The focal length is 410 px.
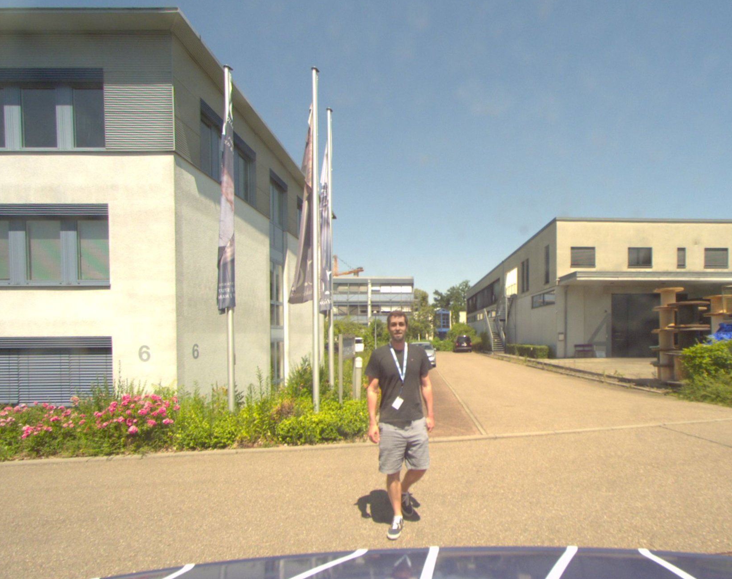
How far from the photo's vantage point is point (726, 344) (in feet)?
27.2

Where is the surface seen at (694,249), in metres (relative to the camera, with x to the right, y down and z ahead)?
(21.48, -2.74, 23.86)

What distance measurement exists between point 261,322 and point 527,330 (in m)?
23.4

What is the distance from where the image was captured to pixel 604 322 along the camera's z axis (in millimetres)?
24230

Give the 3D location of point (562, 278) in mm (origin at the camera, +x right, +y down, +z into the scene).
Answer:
(12465, -735, 24184)

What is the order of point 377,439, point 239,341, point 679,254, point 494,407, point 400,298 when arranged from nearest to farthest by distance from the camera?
point 377,439 < point 494,407 < point 239,341 < point 679,254 < point 400,298

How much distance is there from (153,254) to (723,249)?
3125 cm

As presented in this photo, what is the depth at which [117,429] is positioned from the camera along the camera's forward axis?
6.74m

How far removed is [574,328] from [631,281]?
4489mm

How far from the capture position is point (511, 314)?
1442 inches

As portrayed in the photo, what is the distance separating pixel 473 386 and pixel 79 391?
35.5ft

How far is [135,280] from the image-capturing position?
11025 millimetres

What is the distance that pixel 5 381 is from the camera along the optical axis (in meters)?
11.5

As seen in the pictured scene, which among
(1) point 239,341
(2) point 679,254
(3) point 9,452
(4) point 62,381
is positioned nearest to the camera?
(3) point 9,452

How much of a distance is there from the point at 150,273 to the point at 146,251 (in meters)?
0.54

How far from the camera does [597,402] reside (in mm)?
9137

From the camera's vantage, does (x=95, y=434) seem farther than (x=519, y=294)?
No

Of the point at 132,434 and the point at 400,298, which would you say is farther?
the point at 400,298

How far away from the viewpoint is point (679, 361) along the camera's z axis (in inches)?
376

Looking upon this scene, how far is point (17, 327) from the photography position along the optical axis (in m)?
11.4

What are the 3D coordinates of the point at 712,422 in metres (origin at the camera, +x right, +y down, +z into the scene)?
(6.39, 2.38, 6.28)

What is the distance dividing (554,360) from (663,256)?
10014 mm
